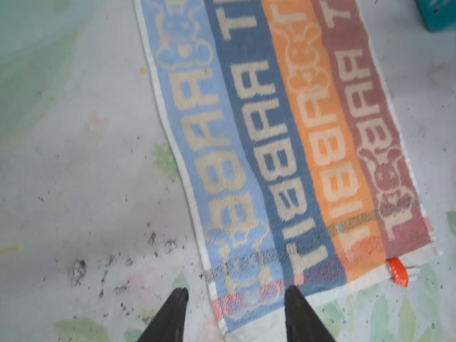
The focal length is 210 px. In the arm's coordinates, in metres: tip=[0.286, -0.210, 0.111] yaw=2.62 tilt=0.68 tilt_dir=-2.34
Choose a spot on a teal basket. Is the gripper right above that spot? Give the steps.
Teal basket: pixel (447, 13)
Where the gripper would land: (212, 262)
Gap right in the image ~ 0.278 m
Gap up in the image ~ 0.266 m
Image right, in the arm's axes = (cos(yaw), sin(yaw)) = (cos(2.62), sin(2.62)) = (-0.867, 0.498)
Image up, in the arm's axes = (-sin(yaw), cos(yaw)) = (-0.498, -0.867)
Move = gap right * image right + gap up * image up = 0.278 * (-0.867, 0.498) + 0.266 * (-0.498, -0.867) = (-0.373, -0.092) m
New position = tip + move = (0.286, -0.210) + (-0.373, -0.092) = (-0.087, -0.302) m
Length of the move = sqrt((-0.373)**2 + (-0.092)**2) = 0.384 m
Lined up (within 0.02 m)? 0.384 >= 0.02, so no
